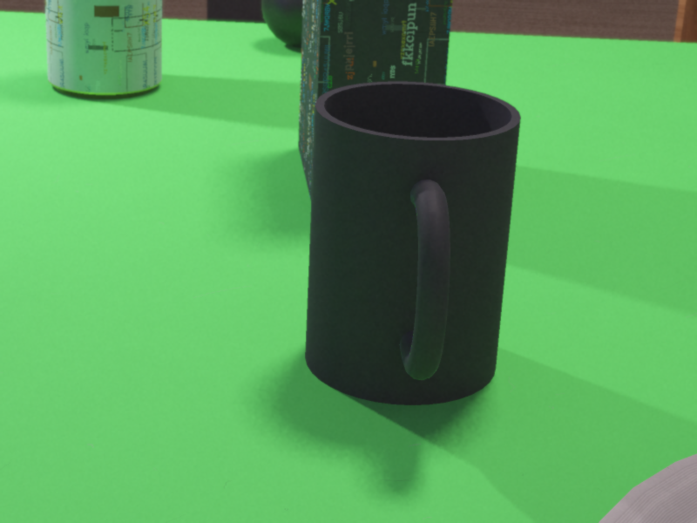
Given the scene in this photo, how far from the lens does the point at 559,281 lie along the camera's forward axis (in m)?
0.57

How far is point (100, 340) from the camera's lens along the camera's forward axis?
1.654 ft

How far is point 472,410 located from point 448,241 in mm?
78

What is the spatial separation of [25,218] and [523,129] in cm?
29.5

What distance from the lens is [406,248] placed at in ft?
1.47

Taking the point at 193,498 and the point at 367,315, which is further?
the point at 367,315

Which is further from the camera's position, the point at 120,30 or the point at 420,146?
the point at 120,30

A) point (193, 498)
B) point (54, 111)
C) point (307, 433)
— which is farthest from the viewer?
point (54, 111)

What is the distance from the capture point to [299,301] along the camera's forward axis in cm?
54.5

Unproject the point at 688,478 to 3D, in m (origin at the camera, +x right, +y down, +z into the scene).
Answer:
(0.096, 0.061, 0.392)

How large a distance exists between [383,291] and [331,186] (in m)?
0.04

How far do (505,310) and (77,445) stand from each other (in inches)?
7.40

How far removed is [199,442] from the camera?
44.0 centimetres

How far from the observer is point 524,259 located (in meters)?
0.60

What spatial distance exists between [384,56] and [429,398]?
0.20 meters

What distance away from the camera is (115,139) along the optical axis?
0.72 m

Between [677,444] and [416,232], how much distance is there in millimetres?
111

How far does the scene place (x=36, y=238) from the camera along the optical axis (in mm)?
592

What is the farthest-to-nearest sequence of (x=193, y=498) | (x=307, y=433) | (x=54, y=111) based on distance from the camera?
1. (x=54, y=111)
2. (x=307, y=433)
3. (x=193, y=498)

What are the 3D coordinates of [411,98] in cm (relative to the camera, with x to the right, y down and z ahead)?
(2.3, -5.8, 49.7)

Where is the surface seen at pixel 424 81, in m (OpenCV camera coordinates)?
(0.034, -0.080, 0.620)

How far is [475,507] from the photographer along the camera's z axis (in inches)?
16.25
